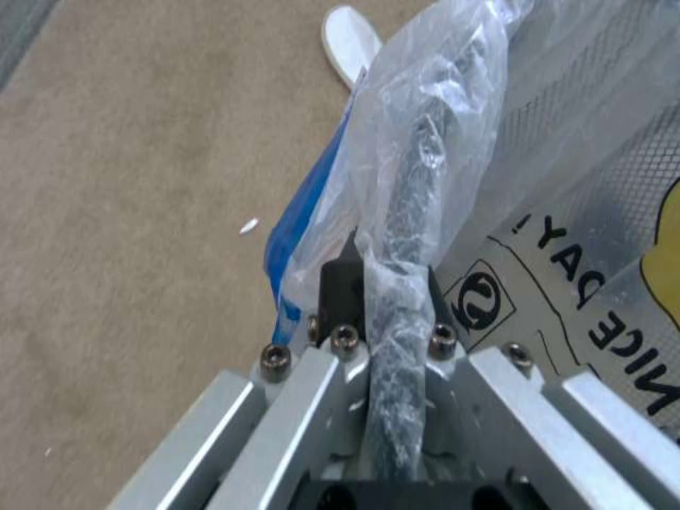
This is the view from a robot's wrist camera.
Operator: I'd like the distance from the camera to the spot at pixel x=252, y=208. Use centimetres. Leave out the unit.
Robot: 49.0
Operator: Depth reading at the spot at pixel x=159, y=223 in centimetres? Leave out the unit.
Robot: 46.6
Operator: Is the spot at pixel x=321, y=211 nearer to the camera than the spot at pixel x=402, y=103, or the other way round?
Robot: spot at pixel x=402, y=103
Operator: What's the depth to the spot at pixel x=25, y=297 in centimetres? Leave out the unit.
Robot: 41.2
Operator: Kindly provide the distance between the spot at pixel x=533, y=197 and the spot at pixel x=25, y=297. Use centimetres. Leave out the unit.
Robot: 54.3
